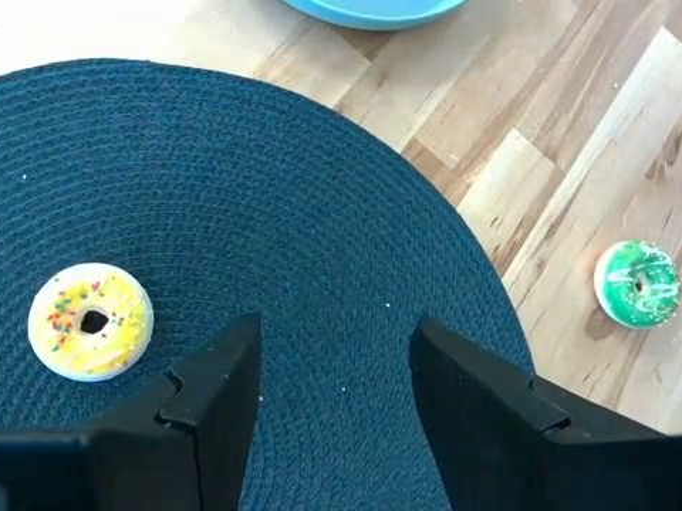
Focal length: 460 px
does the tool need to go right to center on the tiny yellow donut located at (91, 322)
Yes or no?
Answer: No
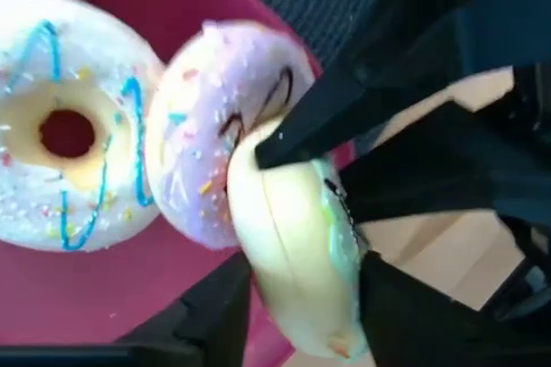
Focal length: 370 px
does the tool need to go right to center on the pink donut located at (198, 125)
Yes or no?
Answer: No
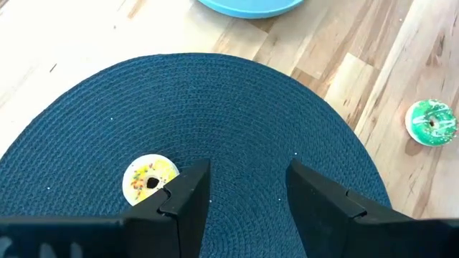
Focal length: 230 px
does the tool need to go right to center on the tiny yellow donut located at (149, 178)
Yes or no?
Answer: No
